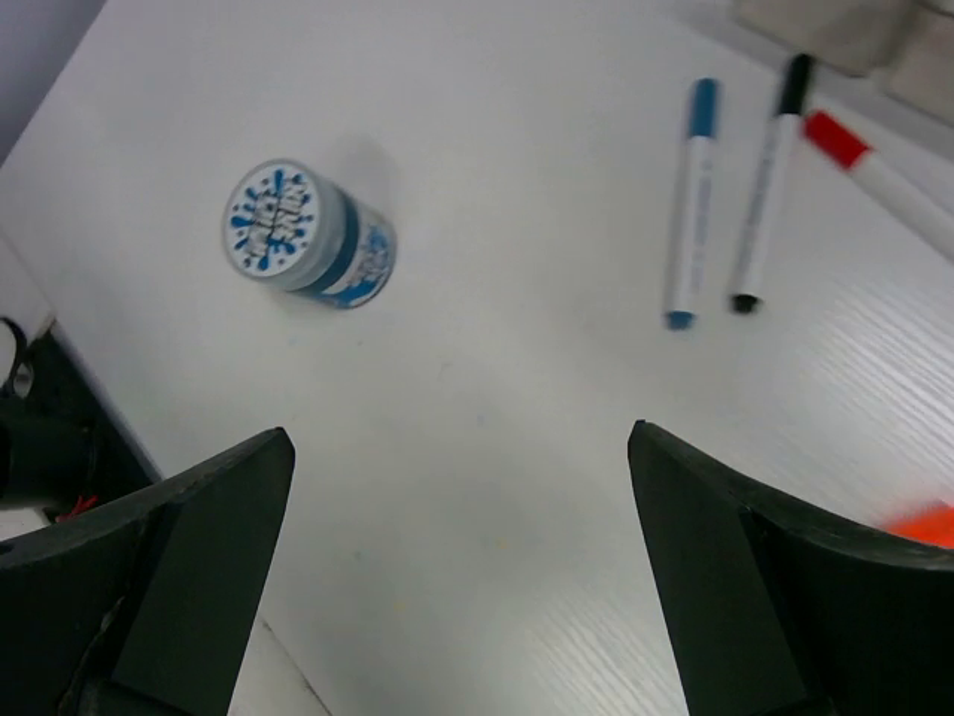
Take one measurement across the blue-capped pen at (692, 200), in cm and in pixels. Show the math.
Physical span ≈ 12.4 cm
Opposite edges: (677, 330), (707, 78)
Span in pixels = √((707 − 677)² + (330 − 78)²) = 254 px
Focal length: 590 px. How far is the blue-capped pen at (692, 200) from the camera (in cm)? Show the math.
Distance = focal length × physical span / span in pixels = 590 × 12.4 / 254 = 28.8 cm
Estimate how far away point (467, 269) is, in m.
0.327
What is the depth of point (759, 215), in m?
0.270
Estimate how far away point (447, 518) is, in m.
0.315
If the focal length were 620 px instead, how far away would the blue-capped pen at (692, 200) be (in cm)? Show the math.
Distance = focal length × physical span / span in pixels = 620 × 12.4 / 254 = 30.3 cm
